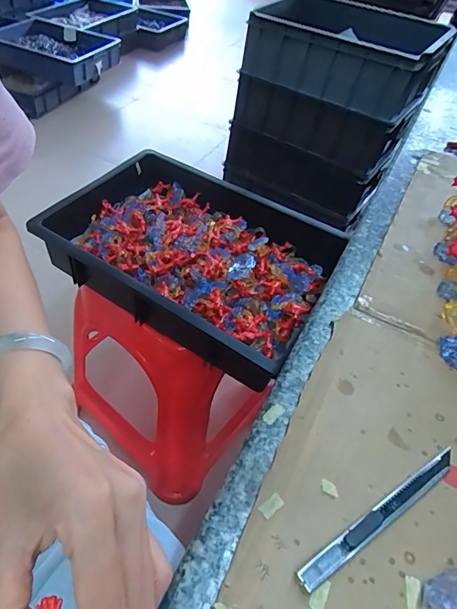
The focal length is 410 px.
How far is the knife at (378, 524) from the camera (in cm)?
23.8
